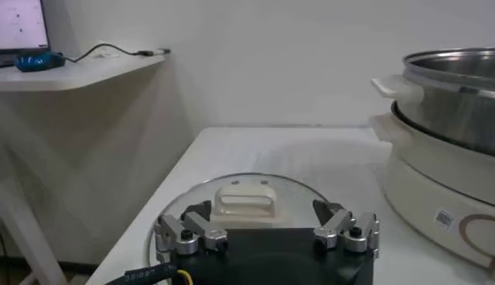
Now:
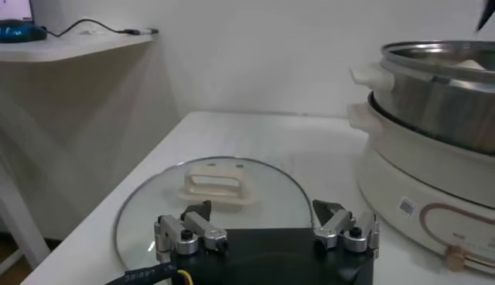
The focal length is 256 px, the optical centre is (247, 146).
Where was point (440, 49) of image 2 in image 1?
[458, 57]
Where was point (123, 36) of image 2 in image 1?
[137, 58]
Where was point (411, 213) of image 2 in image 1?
[449, 224]
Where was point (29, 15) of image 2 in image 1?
[45, 43]
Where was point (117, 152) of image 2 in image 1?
[131, 171]
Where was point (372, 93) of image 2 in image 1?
[395, 103]
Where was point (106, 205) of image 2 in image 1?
[134, 229]
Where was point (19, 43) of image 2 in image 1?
[41, 71]
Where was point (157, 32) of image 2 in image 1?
[169, 51]
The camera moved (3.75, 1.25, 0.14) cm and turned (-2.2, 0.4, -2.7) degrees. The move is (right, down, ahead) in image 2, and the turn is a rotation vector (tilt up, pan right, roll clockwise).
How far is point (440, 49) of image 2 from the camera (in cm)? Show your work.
Match in image 1: (458, 57)
Lens distortion: small
Without the rotation = (458, 57) rotated by (2.2, -0.4, 2.7) degrees = (462, 57)
Disparity in x = 462 - 440 = 22 px
Pixels from centre = 462 - 247 = 215 px
Depth = (focal length × move right - pixels from centre × move ahead) / disparity = (256 × 3.75 - 215 × 0.14) / 22 = (960 - 30.1) / 22 = 929.9 / 22 = 42.3 cm
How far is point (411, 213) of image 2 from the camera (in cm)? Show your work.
Match in image 1: (449, 224)
Lens distortion: small
Without the rotation = (449, 224) rotated by (2.2, -0.4, 2.7) degrees = (440, 222)
Disparity in x = 440 - 411 = 29 px
Pixels from centre = 440 - 247 = 193 px
Depth = (focal length × move right - pixels from centre × move ahead) / disparity = (256 × 3.75 - 193 × 0.14) / 29 = (960 - 27.02) / 29 = 932.98 / 29 = 32.2 cm
